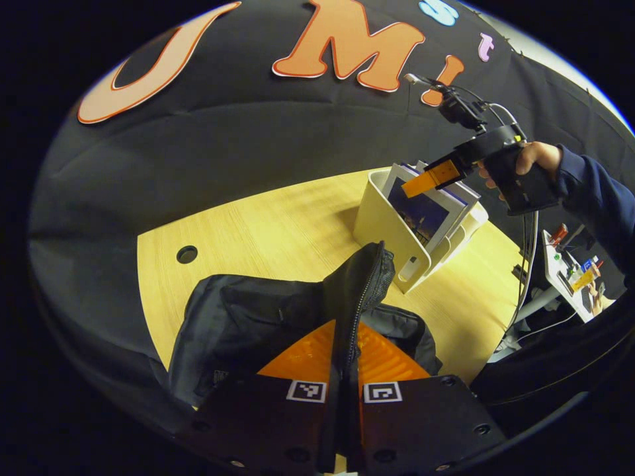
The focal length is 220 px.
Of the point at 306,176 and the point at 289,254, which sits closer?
the point at 289,254

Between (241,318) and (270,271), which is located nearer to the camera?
(241,318)

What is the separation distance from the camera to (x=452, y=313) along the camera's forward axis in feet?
1.334

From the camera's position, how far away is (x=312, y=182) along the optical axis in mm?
711

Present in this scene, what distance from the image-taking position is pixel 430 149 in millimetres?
864

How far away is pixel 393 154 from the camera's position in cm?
78.3

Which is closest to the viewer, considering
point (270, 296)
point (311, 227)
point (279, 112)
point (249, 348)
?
point (249, 348)

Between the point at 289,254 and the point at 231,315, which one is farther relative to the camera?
the point at 289,254

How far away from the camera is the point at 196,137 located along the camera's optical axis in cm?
36.4

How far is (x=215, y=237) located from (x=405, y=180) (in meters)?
0.466

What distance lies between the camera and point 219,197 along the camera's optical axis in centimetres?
55.2

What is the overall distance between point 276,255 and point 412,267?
303 millimetres

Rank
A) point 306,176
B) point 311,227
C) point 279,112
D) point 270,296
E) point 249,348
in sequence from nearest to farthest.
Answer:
point 249,348 < point 270,296 < point 279,112 < point 311,227 < point 306,176

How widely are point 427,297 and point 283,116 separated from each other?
23.68 inches

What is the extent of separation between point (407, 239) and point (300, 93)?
44.1 centimetres

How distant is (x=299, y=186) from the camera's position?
687mm

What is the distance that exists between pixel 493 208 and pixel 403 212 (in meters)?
0.997

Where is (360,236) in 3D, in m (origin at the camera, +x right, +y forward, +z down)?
(0.109, 0.534, -0.005)

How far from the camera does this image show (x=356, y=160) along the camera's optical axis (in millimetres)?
722

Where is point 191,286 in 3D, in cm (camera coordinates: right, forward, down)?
(-27.9, 39.4, 11.6)

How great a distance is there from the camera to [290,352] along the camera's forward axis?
0.309 ft

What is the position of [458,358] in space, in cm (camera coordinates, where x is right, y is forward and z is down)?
(30.3, 32.0, 30.8)

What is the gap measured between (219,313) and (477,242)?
0.822 m
